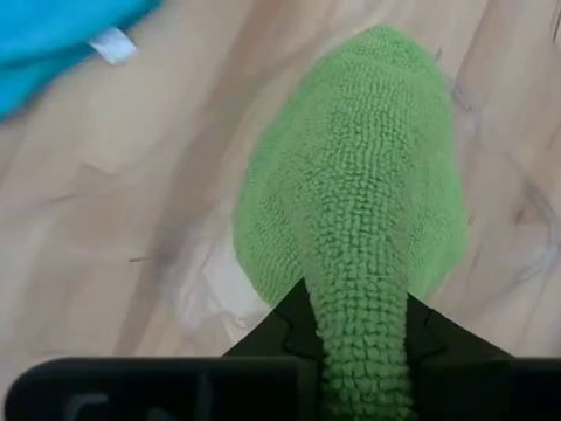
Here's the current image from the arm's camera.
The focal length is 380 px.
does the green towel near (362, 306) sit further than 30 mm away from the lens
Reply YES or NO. YES
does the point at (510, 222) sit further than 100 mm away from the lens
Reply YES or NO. YES
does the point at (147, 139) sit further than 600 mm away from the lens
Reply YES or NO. NO
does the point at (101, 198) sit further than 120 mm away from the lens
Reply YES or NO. YES
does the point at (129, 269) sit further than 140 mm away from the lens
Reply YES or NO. YES
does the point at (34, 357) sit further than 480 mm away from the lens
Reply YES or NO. NO
